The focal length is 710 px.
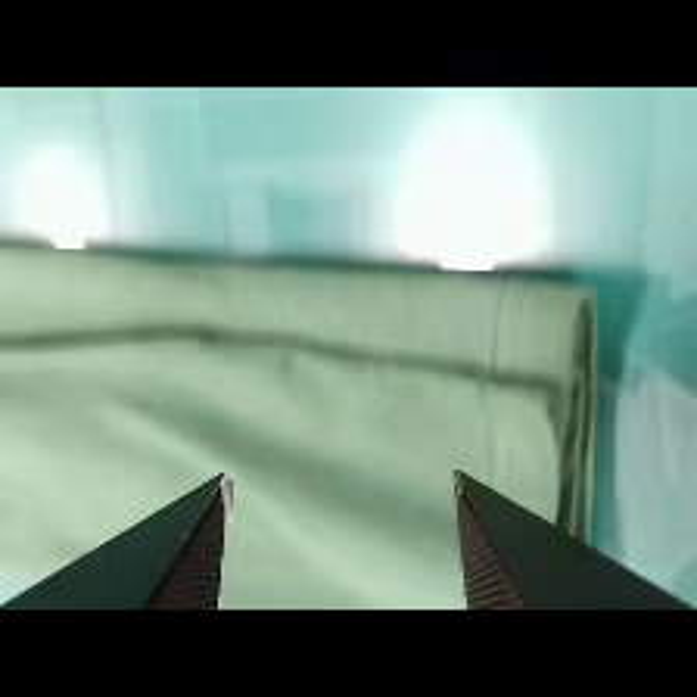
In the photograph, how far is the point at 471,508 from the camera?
0.147 metres

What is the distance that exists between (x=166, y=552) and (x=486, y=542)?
6.1 cm

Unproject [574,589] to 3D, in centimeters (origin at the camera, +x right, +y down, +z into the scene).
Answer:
(4.1, 3.0, 10.7)

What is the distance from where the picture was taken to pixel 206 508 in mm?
146

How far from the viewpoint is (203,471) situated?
314 mm

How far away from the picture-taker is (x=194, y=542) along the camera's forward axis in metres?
0.137

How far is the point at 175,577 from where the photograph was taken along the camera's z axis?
129 millimetres

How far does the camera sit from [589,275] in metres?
0.209

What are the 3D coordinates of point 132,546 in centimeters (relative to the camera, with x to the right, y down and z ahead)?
(-3.0, 2.8, 12.7)

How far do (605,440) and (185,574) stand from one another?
14.6cm

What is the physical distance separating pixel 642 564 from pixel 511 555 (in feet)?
0.411

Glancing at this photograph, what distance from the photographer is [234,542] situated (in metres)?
0.319

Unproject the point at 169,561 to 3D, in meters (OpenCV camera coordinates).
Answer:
(-0.023, 0.031, 0.125)

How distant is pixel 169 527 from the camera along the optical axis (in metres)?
0.135

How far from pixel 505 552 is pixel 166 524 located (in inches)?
2.48

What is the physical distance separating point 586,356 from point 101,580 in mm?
160

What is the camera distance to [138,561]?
0.121 meters

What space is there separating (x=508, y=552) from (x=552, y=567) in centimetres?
1.2
